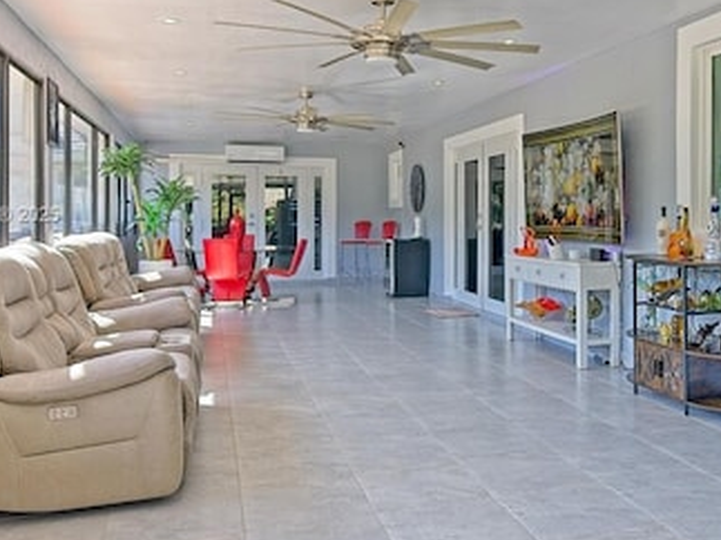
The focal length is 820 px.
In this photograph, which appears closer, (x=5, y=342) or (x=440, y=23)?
(x=5, y=342)

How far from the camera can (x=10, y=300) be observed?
12.4ft

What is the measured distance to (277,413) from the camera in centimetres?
480

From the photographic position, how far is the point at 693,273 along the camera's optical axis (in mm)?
4733

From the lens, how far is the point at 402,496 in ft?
11.0

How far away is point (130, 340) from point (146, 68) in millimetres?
3436

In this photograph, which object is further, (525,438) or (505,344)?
(505,344)

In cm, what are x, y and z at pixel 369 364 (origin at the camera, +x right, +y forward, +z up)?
(9, 624, -70)

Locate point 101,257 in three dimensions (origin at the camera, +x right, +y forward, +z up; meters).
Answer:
(-1.87, 6.43, 0.11)

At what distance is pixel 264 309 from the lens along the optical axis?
9.93 meters

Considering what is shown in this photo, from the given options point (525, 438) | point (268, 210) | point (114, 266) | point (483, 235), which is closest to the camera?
point (525, 438)

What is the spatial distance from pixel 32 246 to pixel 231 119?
6377mm

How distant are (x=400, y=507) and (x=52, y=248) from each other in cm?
287

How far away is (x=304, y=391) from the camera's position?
17.6 feet

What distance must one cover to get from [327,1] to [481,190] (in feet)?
15.8

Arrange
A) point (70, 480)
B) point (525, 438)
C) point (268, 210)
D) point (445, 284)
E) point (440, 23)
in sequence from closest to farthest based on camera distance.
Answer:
point (70, 480) < point (525, 438) < point (440, 23) < point (445, 284) < point (268, 210)

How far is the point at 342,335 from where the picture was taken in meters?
7.75

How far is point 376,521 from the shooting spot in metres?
3.11

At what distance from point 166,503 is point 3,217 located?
265 centimetres

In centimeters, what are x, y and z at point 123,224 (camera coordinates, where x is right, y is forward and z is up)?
(-299, 1123, 62)

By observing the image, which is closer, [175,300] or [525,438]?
[525,438]

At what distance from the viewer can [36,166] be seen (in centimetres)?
618

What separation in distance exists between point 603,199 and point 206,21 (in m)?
3.07
